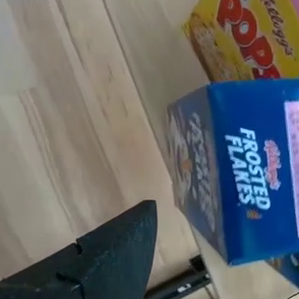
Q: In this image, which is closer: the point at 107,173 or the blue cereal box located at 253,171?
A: the blue cereal box located at 253,171
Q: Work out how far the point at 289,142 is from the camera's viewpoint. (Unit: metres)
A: 0.122 metres
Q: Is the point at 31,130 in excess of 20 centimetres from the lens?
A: yes
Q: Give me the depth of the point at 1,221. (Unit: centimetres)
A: 37.5 centimetres
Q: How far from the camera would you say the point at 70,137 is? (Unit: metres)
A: 0.379 metres
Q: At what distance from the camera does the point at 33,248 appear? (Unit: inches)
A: 14.9 inches
